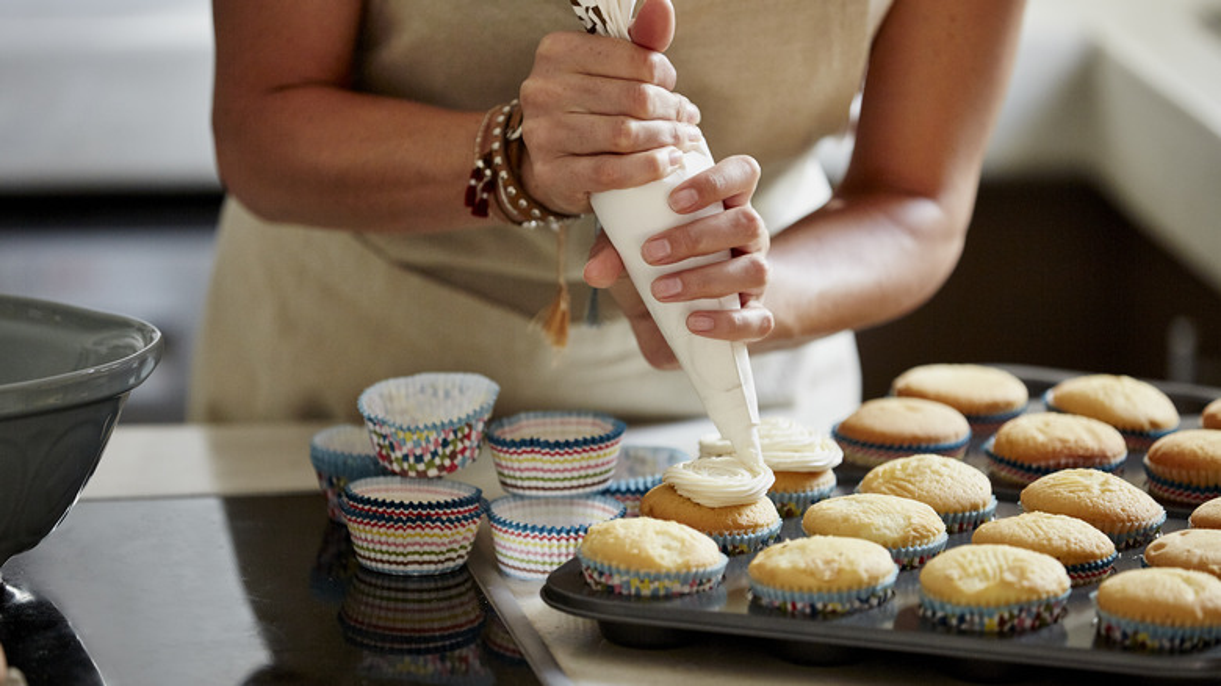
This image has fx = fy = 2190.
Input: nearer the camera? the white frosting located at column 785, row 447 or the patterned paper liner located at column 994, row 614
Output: The patterned paper liner
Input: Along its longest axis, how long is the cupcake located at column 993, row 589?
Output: 6.7 centimeters
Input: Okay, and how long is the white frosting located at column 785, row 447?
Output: 7.7 centimeters
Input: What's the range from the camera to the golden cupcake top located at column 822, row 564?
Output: 100.6 centimeters
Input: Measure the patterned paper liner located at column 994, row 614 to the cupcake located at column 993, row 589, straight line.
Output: 1.1 centimeters
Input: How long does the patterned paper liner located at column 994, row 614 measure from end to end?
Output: 6.6 centimeters
